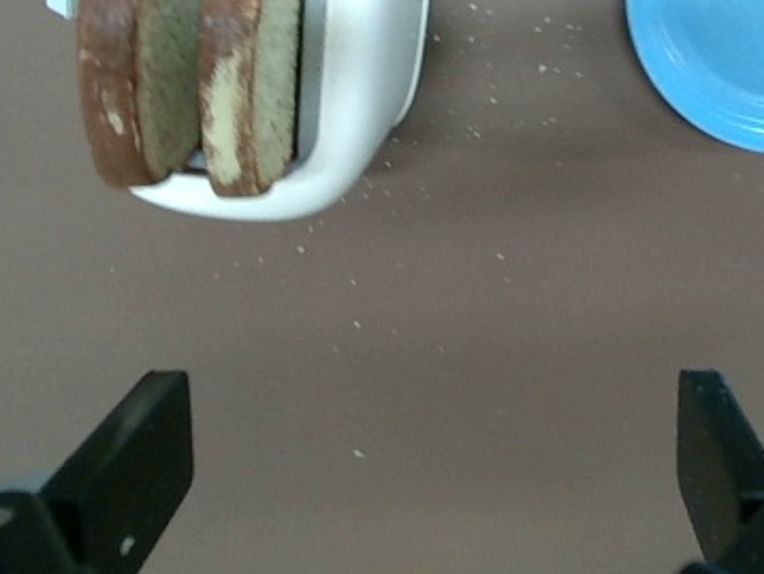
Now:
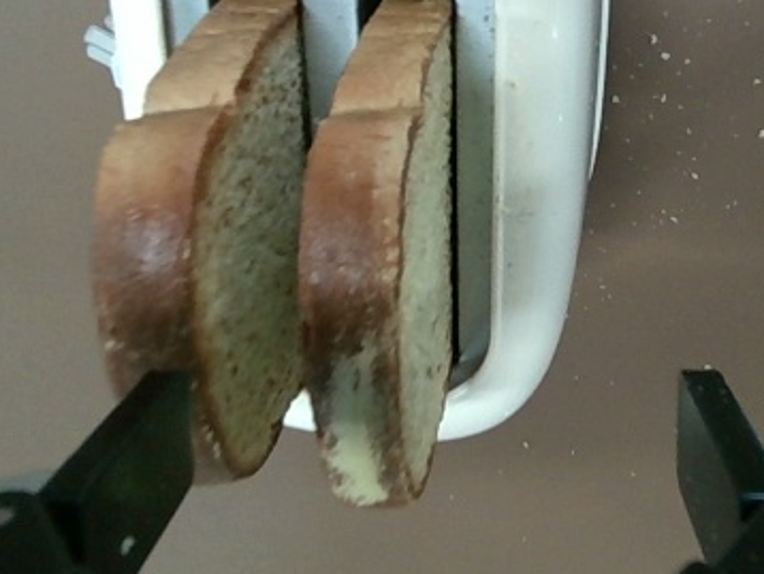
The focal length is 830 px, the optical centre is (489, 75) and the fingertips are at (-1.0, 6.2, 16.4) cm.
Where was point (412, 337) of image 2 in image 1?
[263, 81]
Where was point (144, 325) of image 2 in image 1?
[104, 46]
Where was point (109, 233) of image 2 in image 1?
out of view
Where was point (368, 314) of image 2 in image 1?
[237, 35]
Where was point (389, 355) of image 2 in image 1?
[247, 60]
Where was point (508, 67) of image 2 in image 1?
out of view
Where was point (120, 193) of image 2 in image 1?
out of view
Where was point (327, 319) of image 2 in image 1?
[214, 37]
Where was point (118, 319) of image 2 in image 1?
[90, 39]
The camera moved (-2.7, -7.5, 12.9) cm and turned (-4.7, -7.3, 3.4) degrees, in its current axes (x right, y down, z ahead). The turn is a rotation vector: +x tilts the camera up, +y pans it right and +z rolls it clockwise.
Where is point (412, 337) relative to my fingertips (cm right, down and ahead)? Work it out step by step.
Match in image 1: (263, 81)
Lens distortion: small
Corrected for the turn = (263, 81) rotated by (4.7, 7.3, -3.4) degrees = (372, 23)
Disparity in y = 23 - 337 = -314 px
Pixels from centre = 23 - 75 = -52 px
Depth = (focal length × move down - pixels from centre × move ahead) / disparity = (830 × (-7.5) - (-52) × 12.9) / (-314) = (-6225 - (-670.8)) / (-314) = -5554.2 / (-314) = 17.7 cm
Right of the camera = (x - centre x) × depth / focal length = (412 - 489) × 17.7 / 830 = -1.6 cm
Down from the camera = (y - centre y) × depth / focal length = (337 - 75) × 17.7 / 830 = 5.6 cm
From the fingertips = (right, down, depth) - fingertips = (-1.6, 5.6, 17.7) - (-1.0, 6.2, 16.4) = (-0.6, -0.6, 1.3) cm
Between the fingers? maybe
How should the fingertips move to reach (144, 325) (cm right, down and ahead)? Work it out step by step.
Match in image 1: (104, 46)
Lens distortion: small
Corrected for the turn = (104, 46) rotated by (4.7, 7.3, -3.4) degrees = (221, -1)
Disparity in y = -1 - 325 = -326 px
Pixels from centre = -1 - 75 = -76 px
Depth = (focal length × move down - pixels from centre × move ahead) / disparity = (830 × (-7.5) - (-76) × 12.9) / (-326) = (-6225 - (-980.4)) / (-326) = -5244.6 / (-326) = 16.1 cm
Right of the camera = (x - centre x) × depth / focal length = (144 - 489) × 16.1 / 830 = -6.7 cm
Down from the camera = (y - centre y) × depth / focal length = (325 - 75) × 16.1 / 830 = 4.8 cm
From the fingertips = (right, down, depth) - fingertips = (-6.7, 4.8, 16.1) - (-1.0, 6.2, 16.4) = (-5.7, -1.4, -0.3) cm
Between the fingers? no
